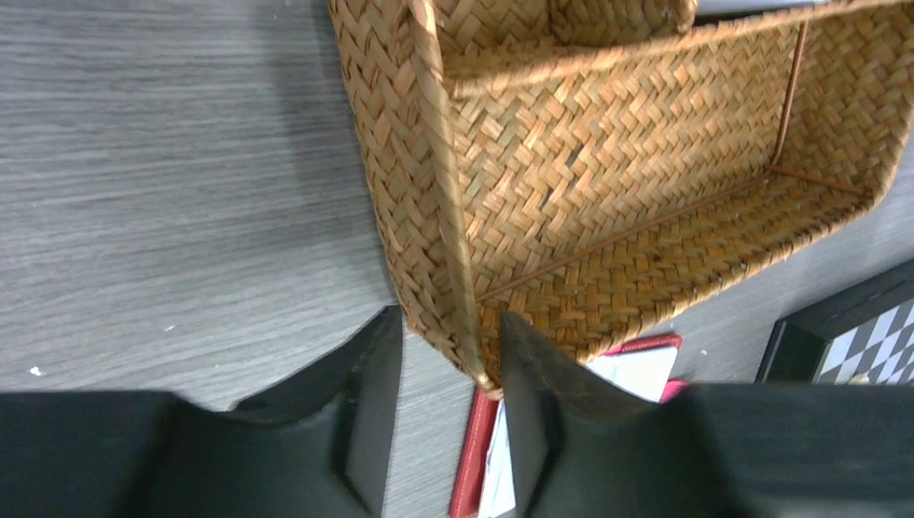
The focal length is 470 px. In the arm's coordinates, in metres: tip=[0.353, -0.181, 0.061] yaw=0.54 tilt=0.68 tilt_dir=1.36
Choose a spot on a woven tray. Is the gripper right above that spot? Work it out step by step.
Woven tray: at (600, 177)
Where the gripper would land: (446, 317)
Gap right in the picture ~ 0.106 m
Gap up in the picture ~ 0.026 m
Picture right, in the arm's axes = (cos(yaw), sin(yaw)) = (cos(0.54), sin(0.54)) = (0.858, 0.514)
Picture up, in the arm's axes = (-sin(yaw), cos(yaw)) = (-0.514, 0.858)
Move = gap right * picture right + gap up * picture up = 0.106 * (0.858, 0.514) + 0.026 * (-0.514, 0.858) = (0.078, 0.077) m
New position = tip + move = (0.353, -0.181) + (0.078, 0.077) = (0.431, -0.104) m
Length of the move = sqrt(0.078**2 + 0.077**2) = 0.110 m
Lined up (within 0.02 m)? 0.110 >= 0.02, so no
